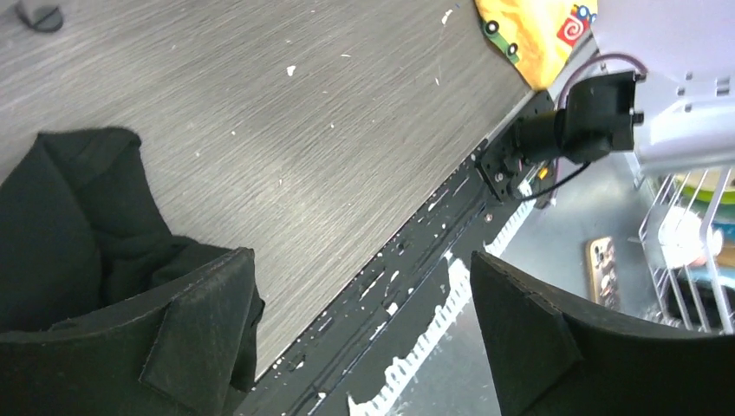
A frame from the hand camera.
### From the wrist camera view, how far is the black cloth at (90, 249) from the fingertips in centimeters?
approximately 17.2 cm

